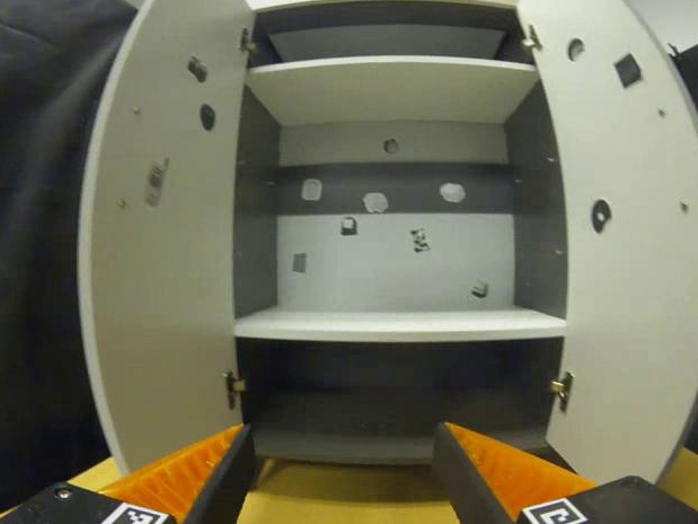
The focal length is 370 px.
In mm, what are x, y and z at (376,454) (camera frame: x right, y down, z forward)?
(38, 295, 424)

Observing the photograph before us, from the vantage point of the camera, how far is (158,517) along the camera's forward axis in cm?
5.9

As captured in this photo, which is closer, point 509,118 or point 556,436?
point 556,436

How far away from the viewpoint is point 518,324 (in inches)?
17.33

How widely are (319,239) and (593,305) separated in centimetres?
52.9

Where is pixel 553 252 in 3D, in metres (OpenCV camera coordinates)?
(0.294, -0.018, 0.461)

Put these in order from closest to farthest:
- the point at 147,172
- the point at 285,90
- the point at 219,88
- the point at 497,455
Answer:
the point at 497,455 → the point at 147,172 → the point at 219,88 → the point at 285,90

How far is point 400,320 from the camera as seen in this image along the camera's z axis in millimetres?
532

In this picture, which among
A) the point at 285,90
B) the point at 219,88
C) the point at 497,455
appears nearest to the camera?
the point at 497,455

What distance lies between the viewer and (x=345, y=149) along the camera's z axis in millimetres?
722

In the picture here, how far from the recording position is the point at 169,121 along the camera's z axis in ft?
1.021

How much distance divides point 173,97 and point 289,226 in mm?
452

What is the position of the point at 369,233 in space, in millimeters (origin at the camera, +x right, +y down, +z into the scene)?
(41, -65, 715)

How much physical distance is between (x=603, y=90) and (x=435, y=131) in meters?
0.448

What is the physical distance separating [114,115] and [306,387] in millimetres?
625

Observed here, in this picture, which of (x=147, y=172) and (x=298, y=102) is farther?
(x=298, y=102)

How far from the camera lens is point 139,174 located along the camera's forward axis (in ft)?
0.892

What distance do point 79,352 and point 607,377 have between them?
0.927 meters

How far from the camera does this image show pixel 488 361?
645 mm

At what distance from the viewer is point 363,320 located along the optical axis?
21.78 inches

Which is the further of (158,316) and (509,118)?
(509,118)

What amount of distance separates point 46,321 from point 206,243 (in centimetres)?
49.4

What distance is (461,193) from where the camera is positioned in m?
0.680
